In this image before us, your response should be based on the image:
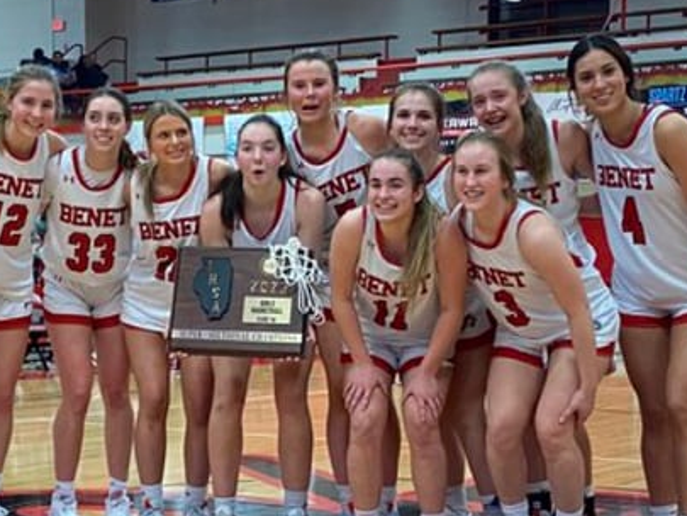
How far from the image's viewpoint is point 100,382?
207 inches

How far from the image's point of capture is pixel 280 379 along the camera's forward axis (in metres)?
4.81

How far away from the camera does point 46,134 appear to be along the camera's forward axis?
199 inches

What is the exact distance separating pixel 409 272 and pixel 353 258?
0.19 m

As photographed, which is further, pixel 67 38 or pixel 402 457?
pixel 67 38

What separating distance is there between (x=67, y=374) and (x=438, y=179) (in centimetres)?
151

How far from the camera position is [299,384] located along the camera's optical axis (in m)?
4.84

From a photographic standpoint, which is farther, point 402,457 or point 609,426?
point 609,426

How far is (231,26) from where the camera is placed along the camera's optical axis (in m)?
24.3

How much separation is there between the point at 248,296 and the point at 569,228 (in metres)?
1.07

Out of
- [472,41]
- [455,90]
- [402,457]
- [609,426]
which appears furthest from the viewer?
[472,41]

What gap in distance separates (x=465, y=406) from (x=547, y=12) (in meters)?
17.8

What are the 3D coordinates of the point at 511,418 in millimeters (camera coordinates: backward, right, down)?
(-4418, 521, 500)

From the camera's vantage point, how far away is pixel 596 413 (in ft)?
34.0

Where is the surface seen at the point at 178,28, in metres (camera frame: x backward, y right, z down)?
(-24.74, -2.88, -4.01)

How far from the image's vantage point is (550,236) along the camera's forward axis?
4.27 metres

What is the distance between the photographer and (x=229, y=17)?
2430 centimetres

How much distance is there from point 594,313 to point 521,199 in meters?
0.43

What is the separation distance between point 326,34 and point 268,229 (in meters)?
18.9

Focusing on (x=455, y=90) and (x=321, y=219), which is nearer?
(x=321, y=219)

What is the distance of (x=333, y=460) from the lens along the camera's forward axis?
5.13 meters

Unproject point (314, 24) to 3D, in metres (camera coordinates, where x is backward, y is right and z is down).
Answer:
(-23.59, -0.49, -3.84)

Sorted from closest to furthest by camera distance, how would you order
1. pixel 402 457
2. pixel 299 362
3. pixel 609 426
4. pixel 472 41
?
1. pixel 299 362
2. pixel 402 457
3. pixel 609 426
4. pixel 472 41
